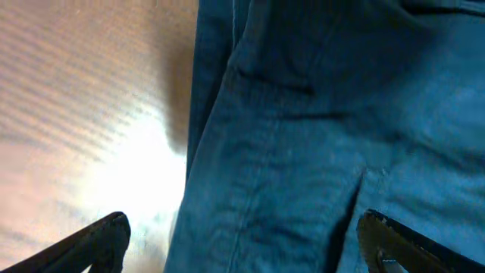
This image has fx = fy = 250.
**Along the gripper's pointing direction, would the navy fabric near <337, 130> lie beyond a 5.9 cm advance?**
Yes.

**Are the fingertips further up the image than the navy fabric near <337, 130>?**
No.

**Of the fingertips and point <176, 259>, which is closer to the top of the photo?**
The fingertips.

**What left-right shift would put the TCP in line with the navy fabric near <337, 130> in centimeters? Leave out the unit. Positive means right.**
+6.5

